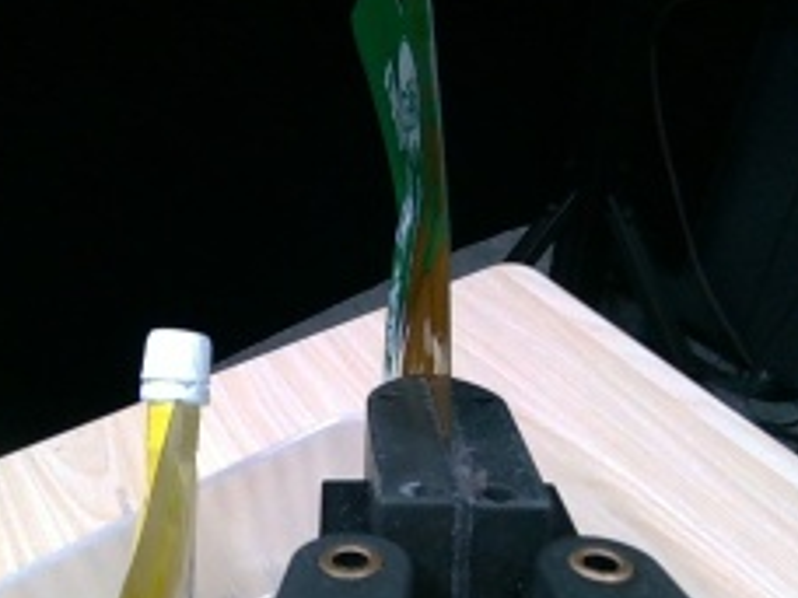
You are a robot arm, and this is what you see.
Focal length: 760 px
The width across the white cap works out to 0.7 in.
